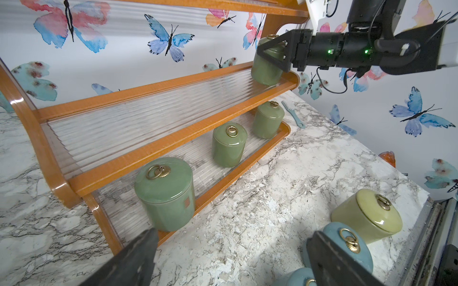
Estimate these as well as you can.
Input: From fingertips to the sage green canister @ [265, 71], what's the distance in centimetres? No need to be exact. Reply in plain English.
Output: Distance from the fingertips to the sage green canister @ [265, 71]: 34 cm.
